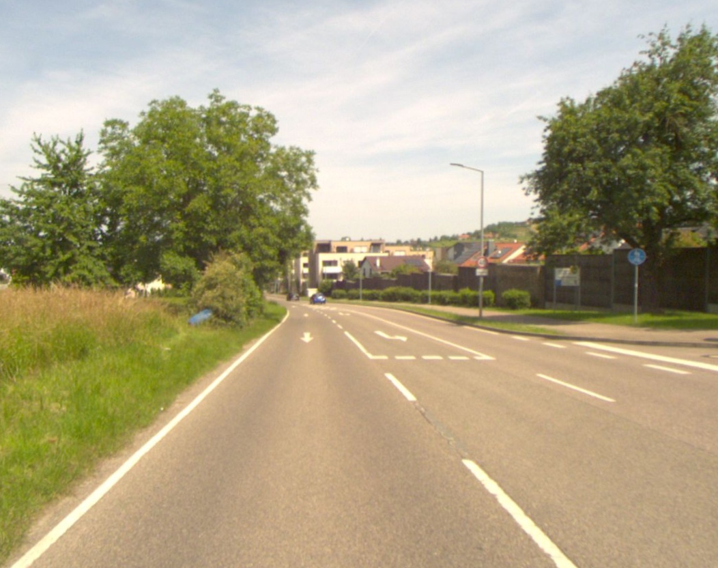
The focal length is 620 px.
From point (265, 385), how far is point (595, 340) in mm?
12592

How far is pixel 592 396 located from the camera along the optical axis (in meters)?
10.2

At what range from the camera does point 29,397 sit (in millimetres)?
7794

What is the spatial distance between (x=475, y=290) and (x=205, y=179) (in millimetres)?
26439

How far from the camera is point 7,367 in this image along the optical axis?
794 cm

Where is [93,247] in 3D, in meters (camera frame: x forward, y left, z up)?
(29.93, 13.11, 1.76)

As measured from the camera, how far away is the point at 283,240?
32.3m

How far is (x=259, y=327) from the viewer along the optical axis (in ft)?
84.8

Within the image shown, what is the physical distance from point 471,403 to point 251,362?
716cm

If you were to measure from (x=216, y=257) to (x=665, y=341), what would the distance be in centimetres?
2124

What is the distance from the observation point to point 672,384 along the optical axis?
11644 mm

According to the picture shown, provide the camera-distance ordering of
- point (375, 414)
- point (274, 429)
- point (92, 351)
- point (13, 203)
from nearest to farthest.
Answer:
point (274, 429) → point (375, 414) → point (92, 351) → point (13, 203)

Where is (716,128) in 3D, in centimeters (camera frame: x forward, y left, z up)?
(2624, -1450, 630)

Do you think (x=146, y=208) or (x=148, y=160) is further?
(x=148, y=160)

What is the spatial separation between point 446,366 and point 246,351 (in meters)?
6.27

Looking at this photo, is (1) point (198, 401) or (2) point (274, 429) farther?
(1) point (198, 401)

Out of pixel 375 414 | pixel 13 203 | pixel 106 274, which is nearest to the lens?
pixel 375 414

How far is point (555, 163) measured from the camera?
2762cm

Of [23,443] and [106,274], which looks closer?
[23,443]

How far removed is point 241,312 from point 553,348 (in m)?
10.8

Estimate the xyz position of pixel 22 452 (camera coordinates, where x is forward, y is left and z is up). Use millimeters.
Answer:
(5805, 3264, -1629)

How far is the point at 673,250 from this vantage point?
91.7 feet

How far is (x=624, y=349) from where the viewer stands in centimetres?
1820
